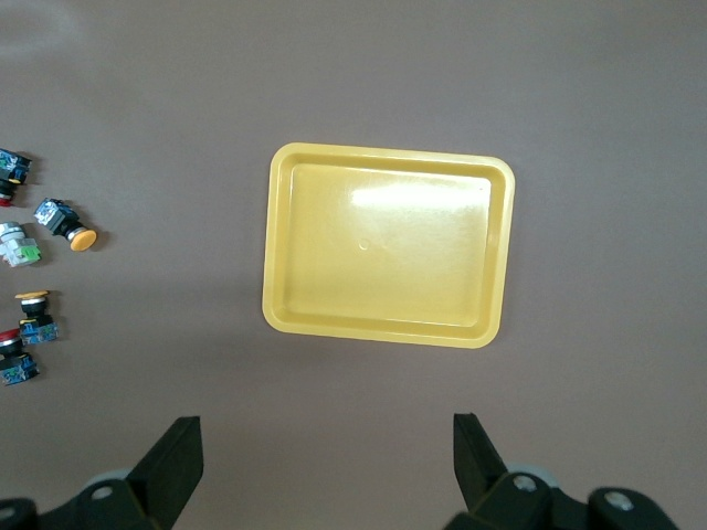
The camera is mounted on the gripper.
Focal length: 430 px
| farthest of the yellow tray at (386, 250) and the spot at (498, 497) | the yellow tray at (386, 250) |
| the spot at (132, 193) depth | 62.4 cm |
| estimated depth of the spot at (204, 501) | 66.1 cm |
